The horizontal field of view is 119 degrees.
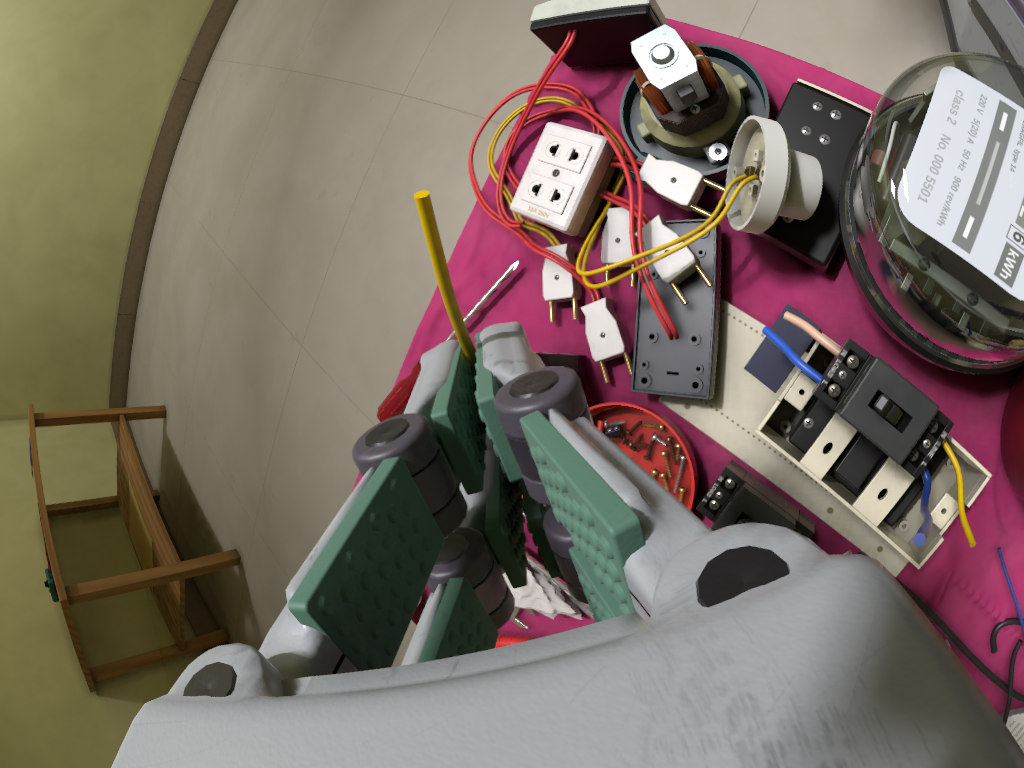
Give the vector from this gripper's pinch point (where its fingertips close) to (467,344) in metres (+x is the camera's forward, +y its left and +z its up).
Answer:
(-0.009, 0.008, 0.024)

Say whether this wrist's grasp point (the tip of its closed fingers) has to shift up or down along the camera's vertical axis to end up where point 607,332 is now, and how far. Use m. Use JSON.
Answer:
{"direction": "up", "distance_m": 0.049}

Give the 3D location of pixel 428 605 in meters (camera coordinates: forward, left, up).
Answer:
(0.094, 0.017, -0.046)

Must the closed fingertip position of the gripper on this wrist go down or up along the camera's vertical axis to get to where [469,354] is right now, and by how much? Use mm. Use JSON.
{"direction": "up", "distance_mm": 22}

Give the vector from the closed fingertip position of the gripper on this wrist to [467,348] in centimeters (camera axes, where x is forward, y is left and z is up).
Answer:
(-0.8, 0.8, 2.3)

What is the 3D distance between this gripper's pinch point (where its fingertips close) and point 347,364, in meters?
0.907

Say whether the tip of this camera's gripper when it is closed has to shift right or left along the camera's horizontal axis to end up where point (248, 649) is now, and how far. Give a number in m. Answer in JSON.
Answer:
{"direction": "left", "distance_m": 0.028}

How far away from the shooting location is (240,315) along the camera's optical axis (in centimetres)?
125.5

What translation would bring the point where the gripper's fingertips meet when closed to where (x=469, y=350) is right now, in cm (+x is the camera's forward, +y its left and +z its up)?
(-0.7, 0.8, 2.3)

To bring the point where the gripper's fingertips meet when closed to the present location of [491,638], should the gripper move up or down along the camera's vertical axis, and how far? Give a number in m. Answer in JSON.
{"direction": "down", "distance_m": 0.039}

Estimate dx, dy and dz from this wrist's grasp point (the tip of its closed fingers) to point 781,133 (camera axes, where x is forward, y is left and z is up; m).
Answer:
(0.072, -0.138, 0.140)

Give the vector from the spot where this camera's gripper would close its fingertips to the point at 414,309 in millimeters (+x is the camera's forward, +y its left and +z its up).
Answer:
(730, 171, 147)

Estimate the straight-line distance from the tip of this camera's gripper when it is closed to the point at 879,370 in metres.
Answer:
0.175

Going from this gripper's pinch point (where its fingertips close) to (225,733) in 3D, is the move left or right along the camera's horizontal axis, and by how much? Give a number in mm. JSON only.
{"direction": "left", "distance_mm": 24}

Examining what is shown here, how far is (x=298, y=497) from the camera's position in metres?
1.105

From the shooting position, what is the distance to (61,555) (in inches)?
52.65

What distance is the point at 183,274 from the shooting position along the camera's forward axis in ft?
5.128

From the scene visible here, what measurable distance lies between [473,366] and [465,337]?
0.037 feet
